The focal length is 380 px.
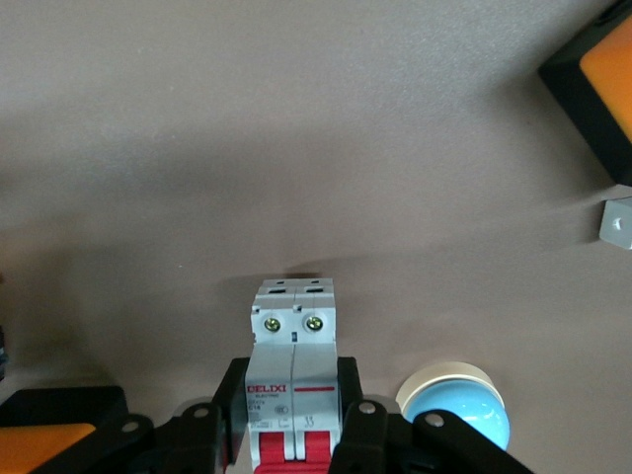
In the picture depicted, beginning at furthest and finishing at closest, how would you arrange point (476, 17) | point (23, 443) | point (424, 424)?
point (23, 443), point (476, 17), point (424, 424)

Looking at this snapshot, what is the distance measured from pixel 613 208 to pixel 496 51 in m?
0.099

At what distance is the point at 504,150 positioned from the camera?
0.191 metres

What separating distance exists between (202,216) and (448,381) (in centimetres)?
16.5

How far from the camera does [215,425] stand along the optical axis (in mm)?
110

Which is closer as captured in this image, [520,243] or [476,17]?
[476,17]

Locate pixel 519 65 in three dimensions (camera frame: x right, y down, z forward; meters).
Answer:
(0.095, -0.082, 0.179)

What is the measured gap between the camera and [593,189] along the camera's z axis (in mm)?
196

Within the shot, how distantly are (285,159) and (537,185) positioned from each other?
0.429 feet

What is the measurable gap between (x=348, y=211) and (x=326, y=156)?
3.1cm

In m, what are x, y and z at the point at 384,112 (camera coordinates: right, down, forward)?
(0.032, -0.062, 0.187)

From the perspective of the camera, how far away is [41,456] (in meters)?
0.187

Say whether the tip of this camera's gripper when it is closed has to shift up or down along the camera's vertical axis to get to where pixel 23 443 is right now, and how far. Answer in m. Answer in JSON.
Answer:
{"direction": "down", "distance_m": 0.046}

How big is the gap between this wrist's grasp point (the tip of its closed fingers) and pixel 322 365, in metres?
0.023

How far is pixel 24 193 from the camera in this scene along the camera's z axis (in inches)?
7.86

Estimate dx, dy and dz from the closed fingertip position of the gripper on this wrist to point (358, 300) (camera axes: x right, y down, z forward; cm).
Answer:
(3.4, -2.4, 5.4)

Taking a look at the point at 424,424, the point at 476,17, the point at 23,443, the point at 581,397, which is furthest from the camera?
the point at 581,397

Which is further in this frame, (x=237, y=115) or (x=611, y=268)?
(x=611, y=268)

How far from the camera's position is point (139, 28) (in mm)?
176

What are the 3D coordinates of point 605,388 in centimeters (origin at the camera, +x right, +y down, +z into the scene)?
(17.8, 9.3, 23.5)

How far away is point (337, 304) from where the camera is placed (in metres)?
0.218

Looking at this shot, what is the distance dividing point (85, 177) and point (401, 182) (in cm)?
16.4

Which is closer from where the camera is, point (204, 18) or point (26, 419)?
point (204, 18)

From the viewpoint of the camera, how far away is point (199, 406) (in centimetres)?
11.8

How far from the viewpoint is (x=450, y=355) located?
0.748 ft

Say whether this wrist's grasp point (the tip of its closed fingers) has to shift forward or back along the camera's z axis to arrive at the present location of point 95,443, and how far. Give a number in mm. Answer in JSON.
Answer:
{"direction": "back", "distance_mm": 63}

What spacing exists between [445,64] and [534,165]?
6.8 cm
